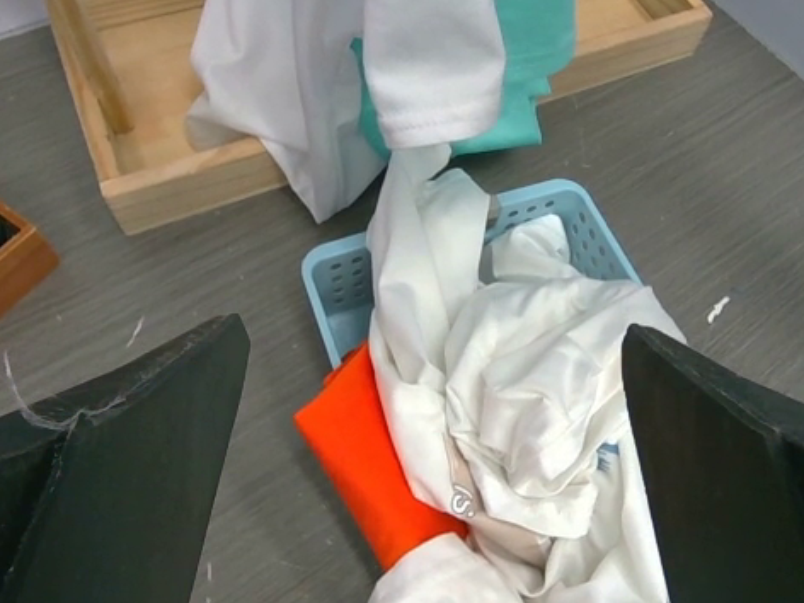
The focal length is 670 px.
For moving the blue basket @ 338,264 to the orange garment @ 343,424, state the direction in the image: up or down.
down
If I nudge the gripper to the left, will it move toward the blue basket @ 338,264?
yes
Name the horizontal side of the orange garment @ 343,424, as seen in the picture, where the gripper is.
right
